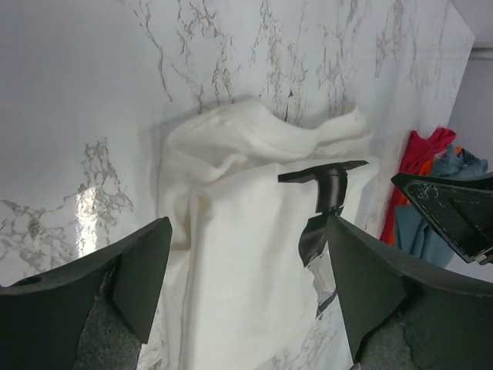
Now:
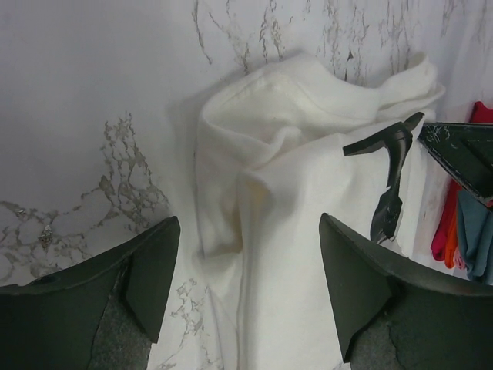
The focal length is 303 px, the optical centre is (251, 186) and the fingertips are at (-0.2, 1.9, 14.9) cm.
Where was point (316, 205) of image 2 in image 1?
[254, 219]
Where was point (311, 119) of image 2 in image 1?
[256, 149]
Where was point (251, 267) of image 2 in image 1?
[196, 264]
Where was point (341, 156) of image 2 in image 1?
[275, 182]
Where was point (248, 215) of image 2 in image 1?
[196, 221]
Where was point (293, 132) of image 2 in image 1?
[239, 158]
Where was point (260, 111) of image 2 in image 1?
[214, 140]
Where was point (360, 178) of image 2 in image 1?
[291, 202]
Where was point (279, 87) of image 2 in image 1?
[230, 123]
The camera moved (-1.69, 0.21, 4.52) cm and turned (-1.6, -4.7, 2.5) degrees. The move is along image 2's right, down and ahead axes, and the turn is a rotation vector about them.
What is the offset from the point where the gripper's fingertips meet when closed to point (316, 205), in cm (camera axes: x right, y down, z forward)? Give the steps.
Same point in image 1: (254, 219)
Lens distortion: small
With the camera's turn undone = (254, 219) rotated by (1.6, 4.7, -2.5) degrees = (280, 210)
Shift in x = 280 - 316 = -36 px
Pixels from centre = 280 - 251 = 29 px
Depth = (focal length * move right - pixels from centre * move ahead) / shift = (303 * (-1.69) - 29 * 4.52) / (-36) = (-512.07 - 131.08) / (-36) = -643.15 / (-36) = 17.9 cm
Right of the camera = (x - centre x) * depth / focal length = (316 - 251) * 17.9 / 303 = 3.8 cm
Down from the camera = (y - centre y) * depth / focal length = (205 - 186) * 17.9 / 303 = 1.1 cm
From the fingertips = (right, down, depth) - fingertips = (3.8, 1.1, 17.9) - (-0.2, 1.9, 14.9) = (4.0, -0.8, 3.0) cm
Would closing now pinch that exact spot? no
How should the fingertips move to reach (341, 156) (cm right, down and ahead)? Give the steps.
Same point in image 1: (275, 182)
Lens distortion: small
With the camera's turn undone = (275, 182) rotated by (1.6, 4.7, -2.5) degrees = (300, 172)
Shift in x = 300 - 341 = -41 px
Pixels from centre = 300 - 251 = 49 px
Depth = (focal length * move right - pixels from centre * move ahead) / shift = (303 * (-1.69) - 49 * 4.52) / (-41) = (-512.07 - 221.48) / (-41) = -733.55 / (-41) = 17.9 cm
Right of the camera = (x - centre x) * depth / focal length = (341 - 251) * 17.9 / 303 = 5.3 cm
Down from the camera = (y - centre y) * depth / focal length = (156 - 186) * 17.9 / 303 = -1.8 cm
From the fingertips = (right, down, depth) - fingertips = (5.3, -1.8, 17.9) - (-0.2, 1.9, 14.9) = (5.5, -3.7, 3.0) cm
Would closing now pinch that exact spot? no
